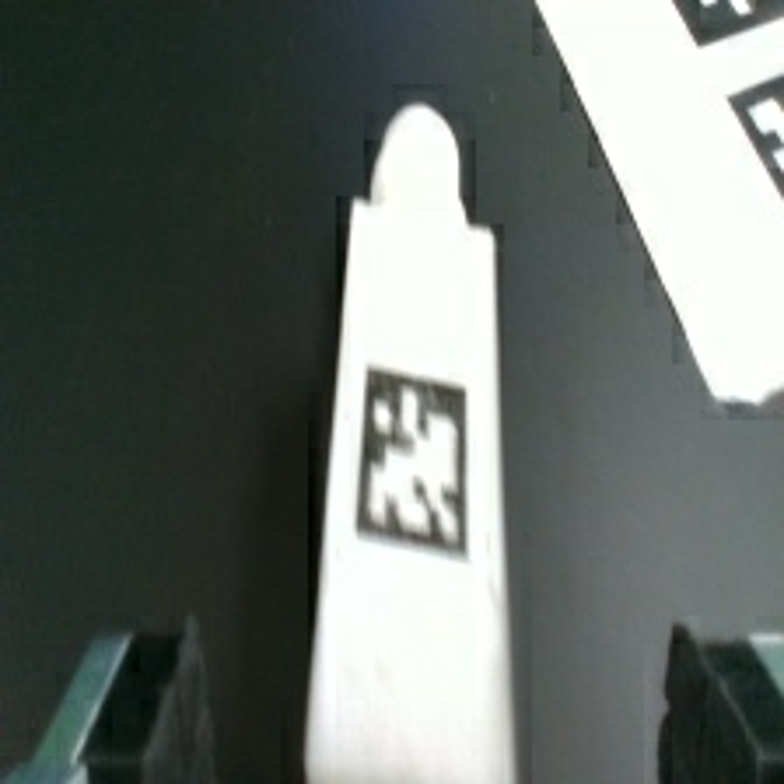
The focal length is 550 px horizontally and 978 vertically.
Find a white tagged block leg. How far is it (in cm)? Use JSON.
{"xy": [411, 680], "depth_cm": 8.8}
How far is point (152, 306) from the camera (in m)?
0.14
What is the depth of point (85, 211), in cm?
15.2
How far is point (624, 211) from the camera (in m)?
0.17
